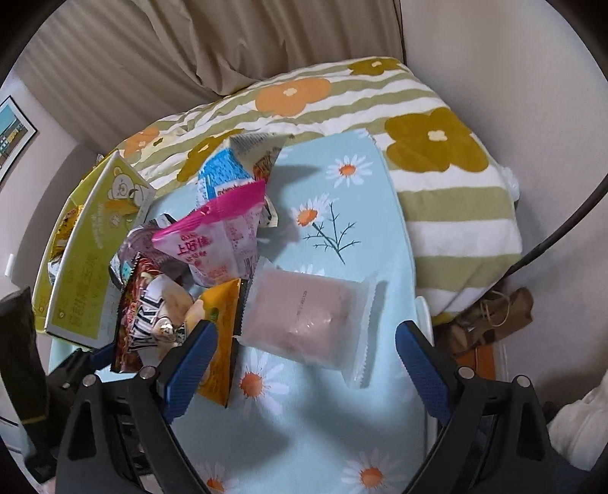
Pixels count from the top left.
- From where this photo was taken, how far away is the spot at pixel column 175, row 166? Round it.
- About 76 cm from the camera.
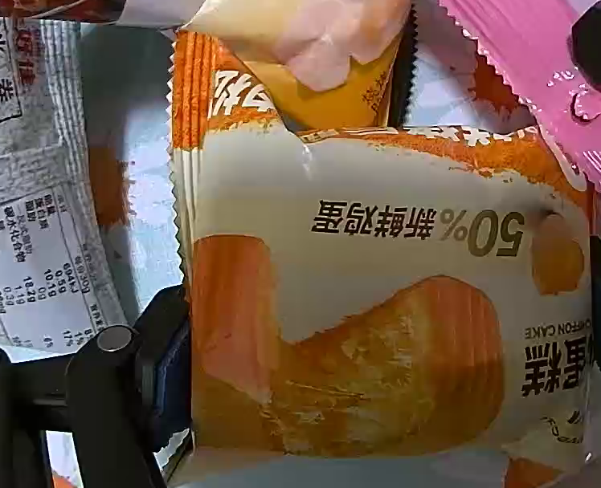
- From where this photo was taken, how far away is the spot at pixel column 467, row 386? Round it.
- About 8 cm from the camera.
